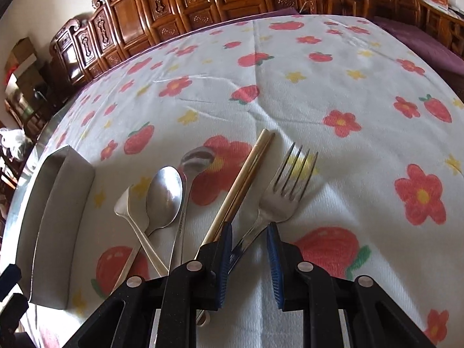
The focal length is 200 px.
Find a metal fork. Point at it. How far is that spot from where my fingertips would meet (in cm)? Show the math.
Where the fingertips would meet: at (250, 235), depth ≈ 12.9 cm
Metal fork: at (279, 200), depth ≈ 14.0 cm
Ahead = object depth - fingertip depth = 14.0 - 12.9 = 1.1 cm
Right of the fingertips ≈ 2.1 cm
Down from the fingertips ≈ -2.2 cm
Total distance = sqrt(ahead^2 + right^2 + down^2) = sqrt(1.1^2 + 2.1^2 + (-2.2)^2) = 3.2 cm
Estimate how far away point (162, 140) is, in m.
0.20
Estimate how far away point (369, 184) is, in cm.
13.0
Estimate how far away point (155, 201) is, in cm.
15.3
